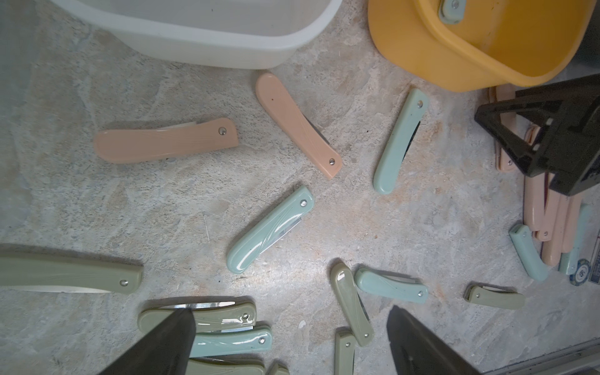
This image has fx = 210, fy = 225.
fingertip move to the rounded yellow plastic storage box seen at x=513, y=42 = right 0.21m / up 0.12m / forward 0.17m
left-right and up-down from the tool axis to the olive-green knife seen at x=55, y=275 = left 0.17m / down 0.03m
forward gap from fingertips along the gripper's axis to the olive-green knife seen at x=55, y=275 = 0.05m
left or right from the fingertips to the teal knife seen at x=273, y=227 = left
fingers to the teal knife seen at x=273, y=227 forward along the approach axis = 0.09m
